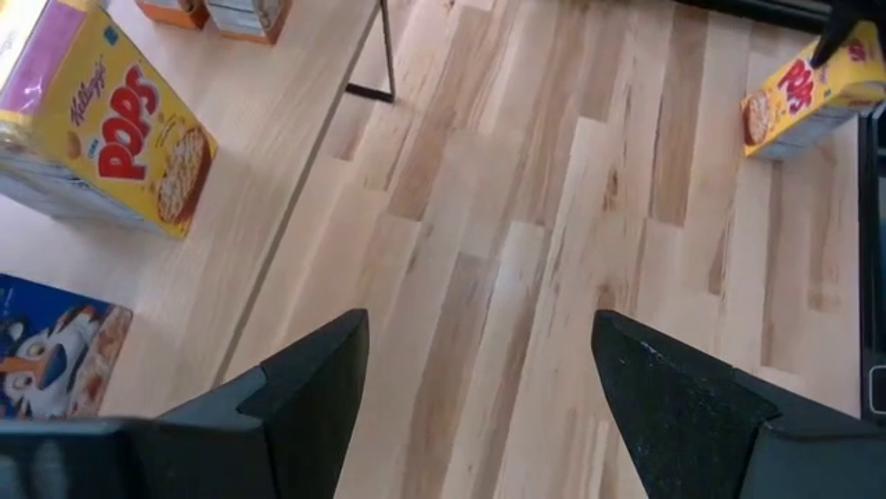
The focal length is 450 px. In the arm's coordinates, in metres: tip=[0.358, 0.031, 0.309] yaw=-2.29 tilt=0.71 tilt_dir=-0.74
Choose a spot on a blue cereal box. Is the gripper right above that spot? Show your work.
Blue cereal box: pixel (62, 327)
Spot straight below the gripper: (452, 398)
Gap right in the picture ≈ -0.202 m
Gap up in the picture ≈ 0.023 m
Picture right, in the arm's axes = (cos(yaw), sin(yaw)) = (cos(-2.29), sin(-2.29)) = (-0.659, -0.752)
Picture up, in the arm's axes = (-sin(yaw), cos(yaw)) = (0.752, -0.659)
Move = gap right · picture right + gap up · picture up = -0.202 · (-0.659, -0.752) + 0.023 · (0.752, -0.659) = (0.150, 0.137) m
Target = tip + move = (0.358, 0.031) + (0.150, 0.137) = (0.508, 0.168) m
Distance to move = √(0.150² + 0.137²) = 0.203 m
Lined up (within 0.02 m)? 0.203 ≥ 0.02, so no
